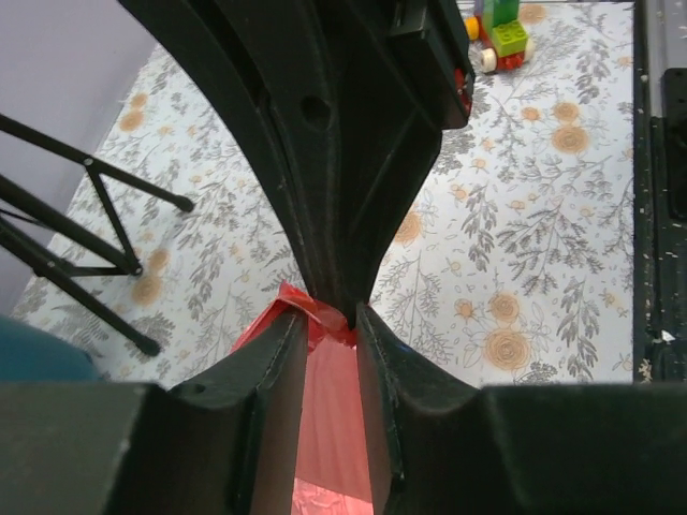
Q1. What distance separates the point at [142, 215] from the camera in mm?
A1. 559 mm

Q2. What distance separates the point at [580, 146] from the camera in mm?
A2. 475 mm

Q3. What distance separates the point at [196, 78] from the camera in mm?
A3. 115 mm

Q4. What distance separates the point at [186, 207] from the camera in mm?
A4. 537 mm

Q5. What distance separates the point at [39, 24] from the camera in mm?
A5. 542 mm

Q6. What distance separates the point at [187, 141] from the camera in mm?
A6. 598 mm

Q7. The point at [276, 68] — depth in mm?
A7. 102 mm

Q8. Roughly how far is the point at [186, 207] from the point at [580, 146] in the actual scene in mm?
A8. 478 mm

